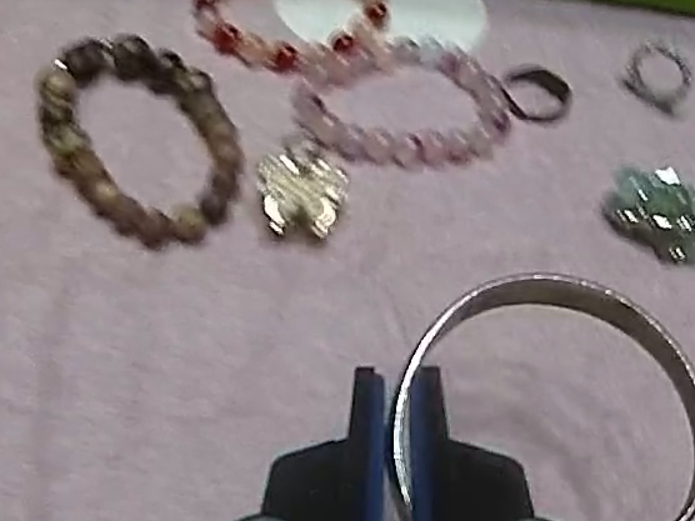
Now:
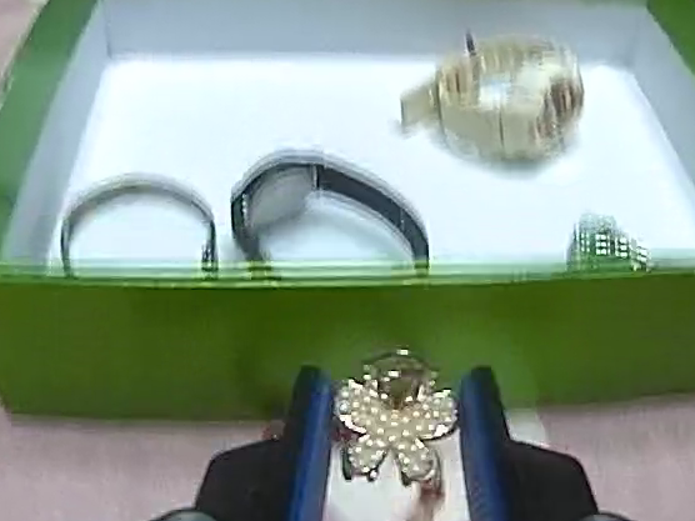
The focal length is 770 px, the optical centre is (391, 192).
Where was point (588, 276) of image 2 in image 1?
out of view
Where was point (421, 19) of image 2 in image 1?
out of view
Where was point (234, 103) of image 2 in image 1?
out of view
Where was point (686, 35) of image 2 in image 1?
out of view
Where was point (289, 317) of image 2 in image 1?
out of view
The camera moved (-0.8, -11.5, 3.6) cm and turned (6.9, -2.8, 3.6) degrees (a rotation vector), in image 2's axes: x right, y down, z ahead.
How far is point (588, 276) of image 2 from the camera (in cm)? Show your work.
Same point in image 1: out of view, so can't triangulate
Depth ≈ 19.0 cm
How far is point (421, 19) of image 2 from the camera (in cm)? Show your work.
Same point in image 1: out of view, so can't triangulate
Depth ≈ 36.4 cm
